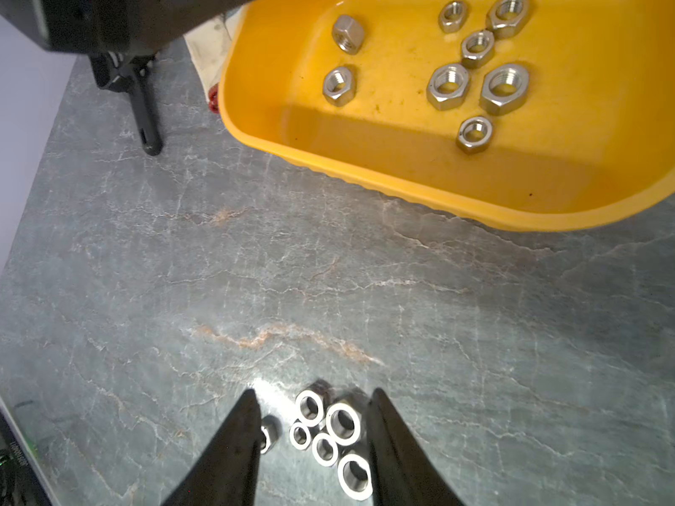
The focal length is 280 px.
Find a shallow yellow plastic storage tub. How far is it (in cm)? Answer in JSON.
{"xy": [608, 139], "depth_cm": 15.4}
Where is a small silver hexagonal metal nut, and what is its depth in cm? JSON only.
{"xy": [478, 44], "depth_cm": 18.8}
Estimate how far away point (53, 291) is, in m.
0.38
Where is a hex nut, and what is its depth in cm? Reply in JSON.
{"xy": [506, 18], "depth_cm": 18.2}
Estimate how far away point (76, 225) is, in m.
0.38
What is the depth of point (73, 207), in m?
0.39
